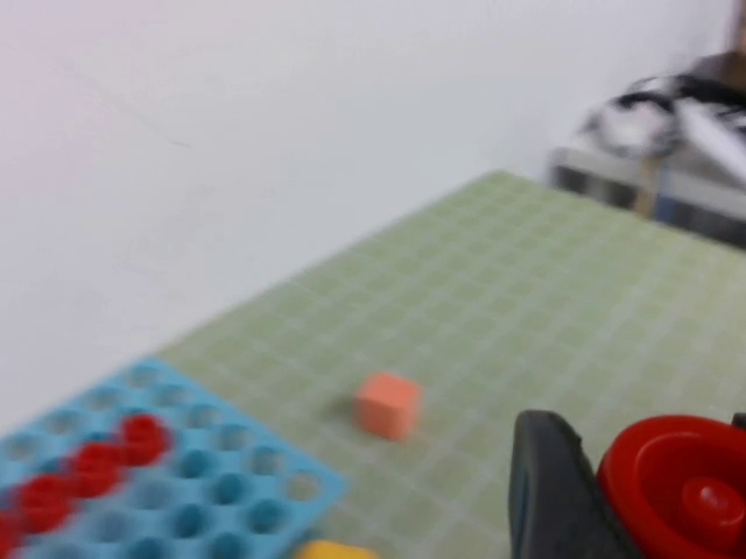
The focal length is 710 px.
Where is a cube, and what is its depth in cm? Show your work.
Location: (387, 401)
Edge pixels: (357, 395), (416, 415)
Size in the image = √((416 − 357)² + (415 − 395)²) = 62 px
Real size ≈ 5.1 cm
Distance = focal length × real size ÷ size in the image = 710 × 5.1 ÷ 62 = 58.4 cm
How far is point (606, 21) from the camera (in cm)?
107.0
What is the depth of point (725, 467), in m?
0.100
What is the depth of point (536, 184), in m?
1.013
